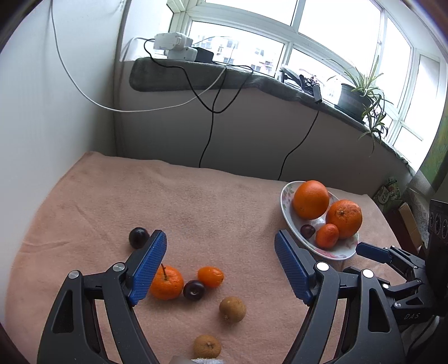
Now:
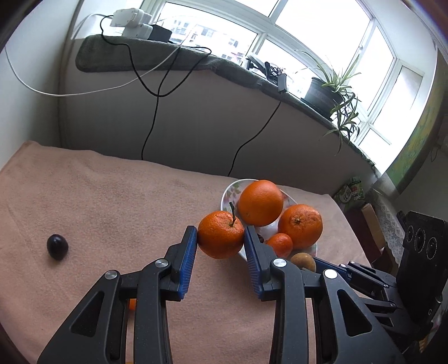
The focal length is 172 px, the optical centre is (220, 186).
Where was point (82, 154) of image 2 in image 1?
[151, 163]
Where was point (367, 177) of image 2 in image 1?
[402, 176]
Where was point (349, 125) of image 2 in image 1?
[379, 126]
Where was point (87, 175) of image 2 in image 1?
[160, 180]
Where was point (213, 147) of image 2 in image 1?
[263, 156]
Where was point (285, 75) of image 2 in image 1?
[318, 84]
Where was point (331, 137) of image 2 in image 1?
[365, 139]
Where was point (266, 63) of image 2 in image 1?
[301, 76]
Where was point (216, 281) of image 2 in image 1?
[278, 264]
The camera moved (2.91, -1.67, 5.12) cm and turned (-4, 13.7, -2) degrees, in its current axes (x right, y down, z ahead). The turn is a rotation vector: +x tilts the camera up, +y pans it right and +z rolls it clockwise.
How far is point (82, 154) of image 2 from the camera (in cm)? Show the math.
Same point in image 1: (151, 163)
Lens distortion: too large to triangulate
Estimated depth ~ 21.3 cm
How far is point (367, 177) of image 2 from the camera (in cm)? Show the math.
Same point in image 1: (402, 176)
Lens distortion: too large to triangulate
Estimated depth ~ 78.2 cm
